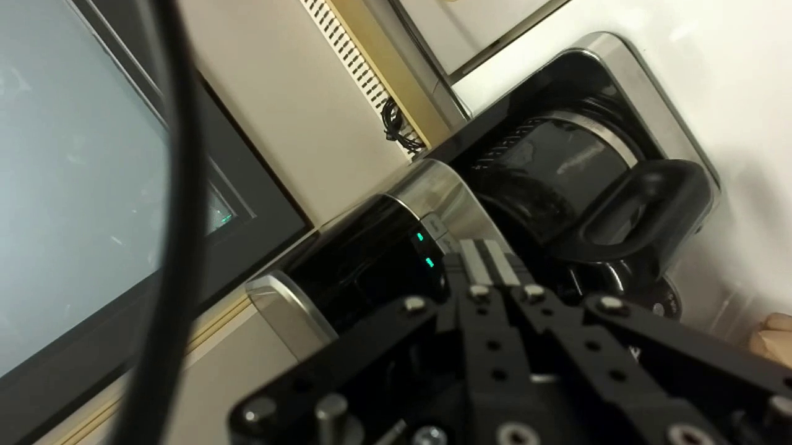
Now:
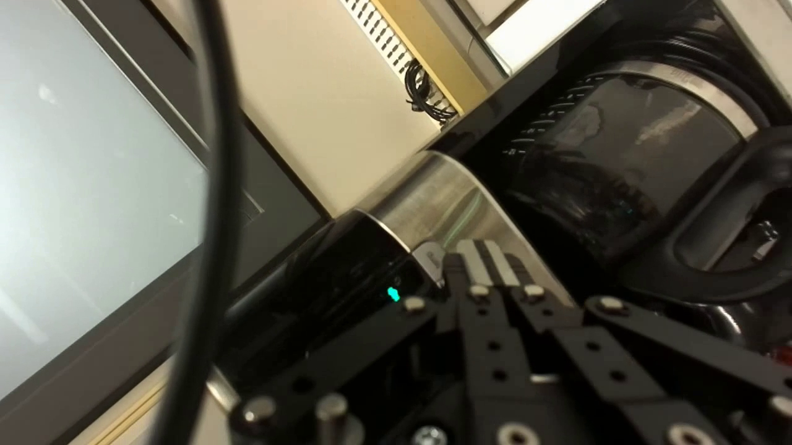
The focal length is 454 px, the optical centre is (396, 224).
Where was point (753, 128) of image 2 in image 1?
[635, 161]
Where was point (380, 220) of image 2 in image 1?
[398, 198]
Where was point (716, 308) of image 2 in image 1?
[607, 265]
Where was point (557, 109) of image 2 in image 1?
[509, 139]
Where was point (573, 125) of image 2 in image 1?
[518, 152]
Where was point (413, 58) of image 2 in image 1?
[389, 96]
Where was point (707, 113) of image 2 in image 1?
[608, 150]
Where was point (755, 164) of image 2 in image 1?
[635, 184]
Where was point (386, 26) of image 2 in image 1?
[368, 68]
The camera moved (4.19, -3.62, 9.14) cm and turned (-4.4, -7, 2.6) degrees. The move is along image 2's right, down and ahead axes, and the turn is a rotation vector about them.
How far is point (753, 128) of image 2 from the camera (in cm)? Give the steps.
Same point in image 1: (635, 161)
Lens distortion: small
With the camera's turn undone = (635, 161) rotated by (4.4, 7, -2.6) degrees = (711, 105)
Parallax in x = 711 - 753 = -42 px
Pixels from centre = 711 - 396 = 315 px
Depth = (focal length × move right - pixels from centre × move ahead) / parallax = (454 × 4.19 - 315 × 9.14) / (-42) = (1902.26 - 2879.1) / (-42) = -976.84 / (-42) = 23.3 cm
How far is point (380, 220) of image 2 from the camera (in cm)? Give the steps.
Same point in image 1: (398, 198)
Lens distortion: small
With the camera's turn undone = (398, 198) rotated by (4.4, 7, -2.6) degrees = (452, 161)
Parallax in x = 452 - 380 = 72 px
Pixels from centre = 452 - 396 = 56 px
Depth = (focal length × move right - pixels from centre × move ahead) / parallax = (454 × 4.19 - 56 × 9.14) / 72 = (1902.26 - 511.84) / 72 = 1390.42 / 72 = 19.3 cm
